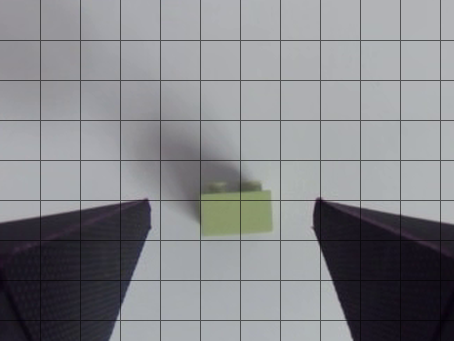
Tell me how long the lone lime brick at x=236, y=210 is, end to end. 0.031 meters
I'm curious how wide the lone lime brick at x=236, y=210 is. 0.018 meters
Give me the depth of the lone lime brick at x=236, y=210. 0.133 meters
